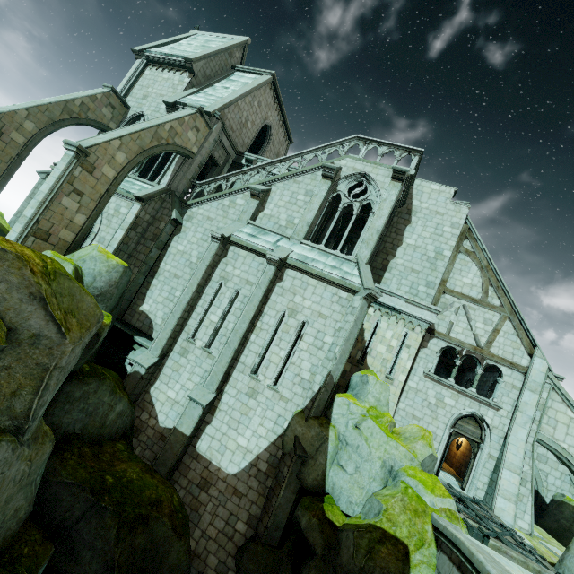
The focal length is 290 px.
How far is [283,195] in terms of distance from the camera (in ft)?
50.2

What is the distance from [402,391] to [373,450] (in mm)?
5863

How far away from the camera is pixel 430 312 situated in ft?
45.6

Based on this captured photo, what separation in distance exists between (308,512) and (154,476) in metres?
5.25

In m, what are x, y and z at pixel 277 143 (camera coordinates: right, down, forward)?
(-0.80, -12.10, 24.28)

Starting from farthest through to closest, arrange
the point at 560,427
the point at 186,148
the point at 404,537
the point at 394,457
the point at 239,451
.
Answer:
the point at 186,148, the point at 560,427, the point at 239,451, the point at 394,457, the point at 404,537

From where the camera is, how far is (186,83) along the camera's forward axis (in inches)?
728

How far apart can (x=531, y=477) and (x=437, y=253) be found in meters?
10.6

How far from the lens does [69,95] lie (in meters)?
16.5

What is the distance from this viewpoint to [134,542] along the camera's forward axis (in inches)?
303

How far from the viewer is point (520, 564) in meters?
7.70

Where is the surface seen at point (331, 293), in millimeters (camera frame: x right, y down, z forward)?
(1880, 285, 12156)

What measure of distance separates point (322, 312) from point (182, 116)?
12.4m

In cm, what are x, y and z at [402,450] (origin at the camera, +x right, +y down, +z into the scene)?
(361, 512, 898)

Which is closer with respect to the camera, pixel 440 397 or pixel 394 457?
pixel 394 457

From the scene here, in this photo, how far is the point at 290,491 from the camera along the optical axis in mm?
10023

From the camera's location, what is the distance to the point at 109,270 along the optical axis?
39.5 ft

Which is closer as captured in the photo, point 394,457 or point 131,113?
point 394,457

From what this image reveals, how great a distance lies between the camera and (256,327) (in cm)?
1246

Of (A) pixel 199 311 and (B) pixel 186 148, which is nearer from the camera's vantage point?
(A) pixel 199 311

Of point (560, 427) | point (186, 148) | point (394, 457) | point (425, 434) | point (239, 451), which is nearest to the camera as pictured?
point (394, 457)

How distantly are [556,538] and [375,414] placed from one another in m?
12.5

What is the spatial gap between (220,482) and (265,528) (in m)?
2.22
